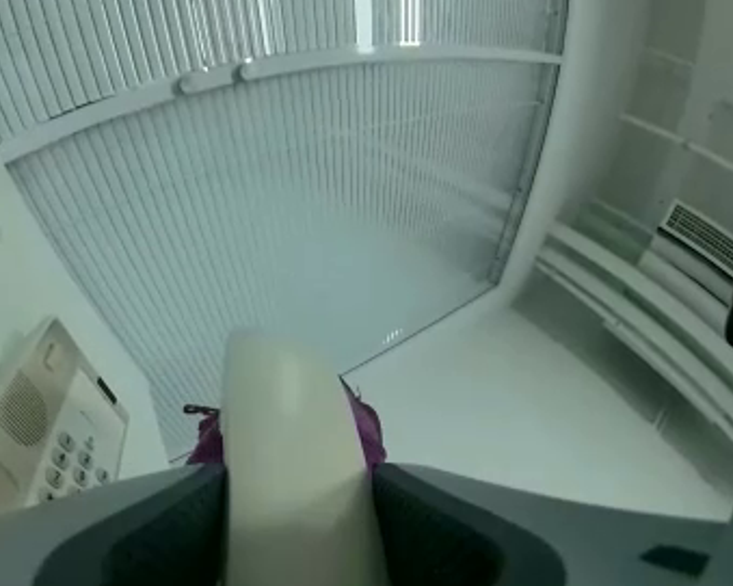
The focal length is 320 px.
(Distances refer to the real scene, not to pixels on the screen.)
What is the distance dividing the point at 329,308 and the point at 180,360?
1.585ft

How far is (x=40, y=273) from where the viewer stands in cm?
36.1

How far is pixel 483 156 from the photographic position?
1.08 m

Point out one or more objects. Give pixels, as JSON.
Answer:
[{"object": "cream handset", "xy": [286, 405]}]

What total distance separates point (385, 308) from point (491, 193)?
0.61m

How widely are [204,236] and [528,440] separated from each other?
1474 mm

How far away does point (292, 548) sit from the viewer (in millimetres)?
73

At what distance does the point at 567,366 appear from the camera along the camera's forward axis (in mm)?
1651

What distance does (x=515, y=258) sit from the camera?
64.74 inches

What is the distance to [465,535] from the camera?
2.28 inches

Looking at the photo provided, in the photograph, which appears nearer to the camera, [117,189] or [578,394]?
[117,189]

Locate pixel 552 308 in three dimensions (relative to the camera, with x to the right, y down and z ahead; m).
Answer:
(1.181, 0.089, 1.985)

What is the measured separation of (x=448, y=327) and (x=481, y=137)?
2.958 ft

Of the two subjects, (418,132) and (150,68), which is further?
(418,132)

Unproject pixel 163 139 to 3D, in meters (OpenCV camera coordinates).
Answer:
(-0.358, -0.286, 0.488)

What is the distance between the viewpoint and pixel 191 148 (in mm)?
530

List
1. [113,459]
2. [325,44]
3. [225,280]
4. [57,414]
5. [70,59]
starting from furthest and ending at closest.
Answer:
[225,280]
[325,44]
[70,59]
[113,459]
[57,414]

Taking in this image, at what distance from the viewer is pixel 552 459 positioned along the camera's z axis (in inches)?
49.46
